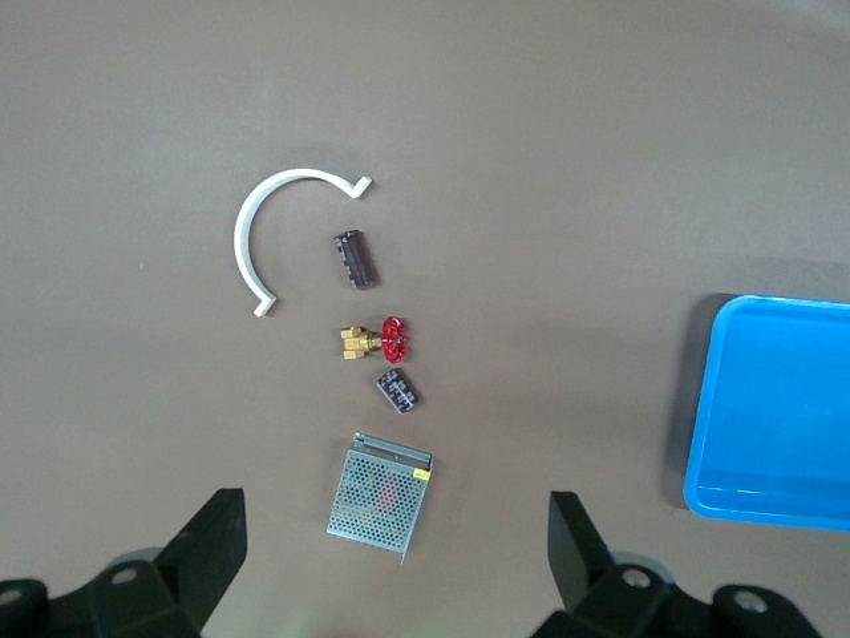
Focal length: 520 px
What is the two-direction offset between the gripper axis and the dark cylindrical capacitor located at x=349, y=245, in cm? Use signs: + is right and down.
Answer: -8, -11
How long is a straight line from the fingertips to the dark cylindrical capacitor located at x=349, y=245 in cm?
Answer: 44
